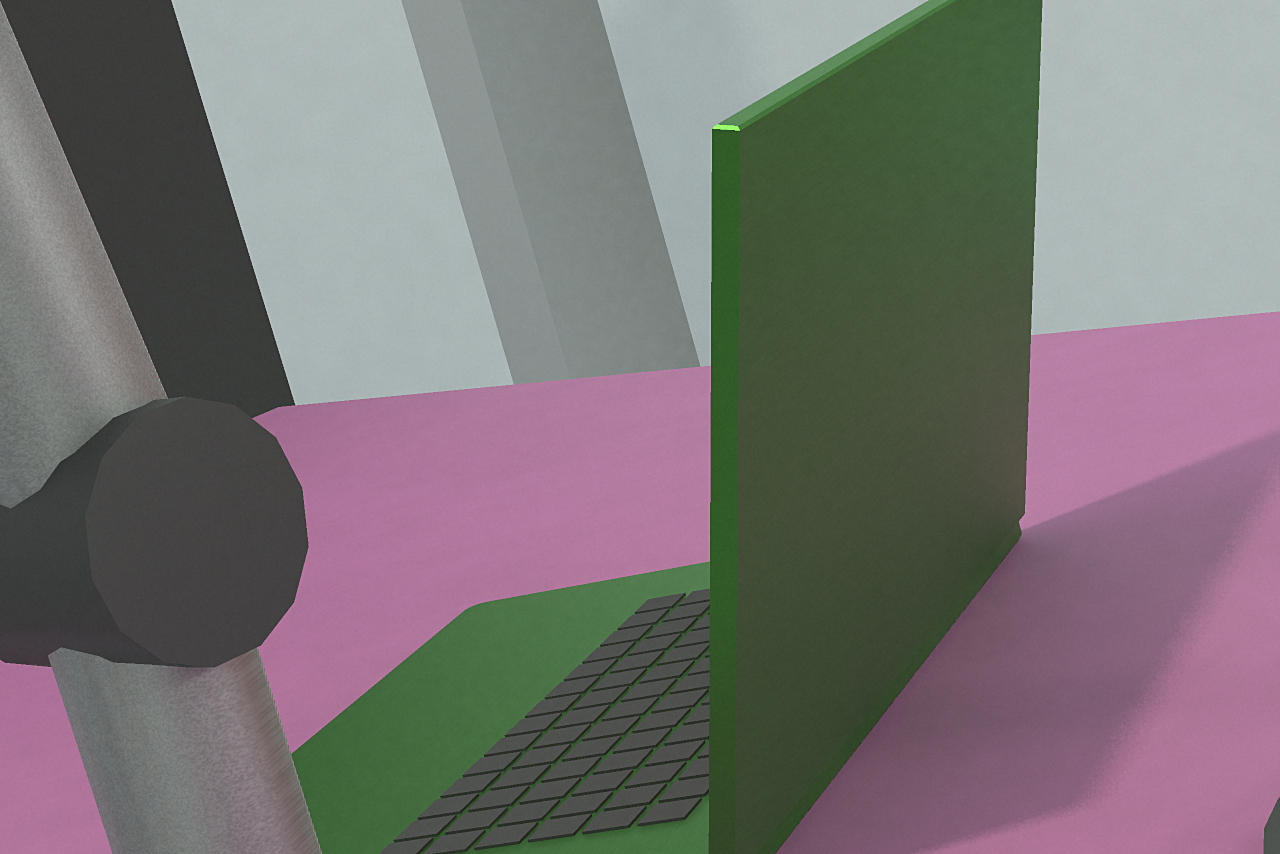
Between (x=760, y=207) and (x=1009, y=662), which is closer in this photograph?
(x=760, y=207)

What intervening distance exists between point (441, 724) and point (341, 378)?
2979 millimetres

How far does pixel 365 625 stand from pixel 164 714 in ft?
1.837

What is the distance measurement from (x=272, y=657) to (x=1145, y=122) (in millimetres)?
2555

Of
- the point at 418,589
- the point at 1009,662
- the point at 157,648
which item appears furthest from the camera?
the point at 418,589

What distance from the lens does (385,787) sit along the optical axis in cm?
111.1

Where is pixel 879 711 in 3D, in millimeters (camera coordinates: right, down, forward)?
(79, 94, 1066)

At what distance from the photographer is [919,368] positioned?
107.4 centimetres

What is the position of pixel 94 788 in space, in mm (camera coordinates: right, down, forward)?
(-148, 98, 877)

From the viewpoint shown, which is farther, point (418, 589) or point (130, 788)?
point (418, 589)

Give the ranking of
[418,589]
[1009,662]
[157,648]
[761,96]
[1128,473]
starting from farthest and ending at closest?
1. [761,96]
2. [418,589]
3. [1128,473]
4. [1009,662]
5. [157,648]

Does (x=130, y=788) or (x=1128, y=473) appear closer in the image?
(x=130, y=788)

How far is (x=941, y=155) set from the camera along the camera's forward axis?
42.29 inches

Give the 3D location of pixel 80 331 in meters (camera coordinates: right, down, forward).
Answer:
(-0.146, -0.025, 0.839)

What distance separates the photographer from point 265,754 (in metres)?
0.873

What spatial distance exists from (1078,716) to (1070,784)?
0.207ft

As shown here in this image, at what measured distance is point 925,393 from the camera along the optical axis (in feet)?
3.560

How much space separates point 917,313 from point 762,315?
0.173 m

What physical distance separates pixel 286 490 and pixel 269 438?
15 mm

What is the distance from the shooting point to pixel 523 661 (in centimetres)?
122.8

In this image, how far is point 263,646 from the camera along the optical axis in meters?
1.432

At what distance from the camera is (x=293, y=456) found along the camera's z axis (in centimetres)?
190.1

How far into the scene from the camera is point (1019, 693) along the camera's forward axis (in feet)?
3.462
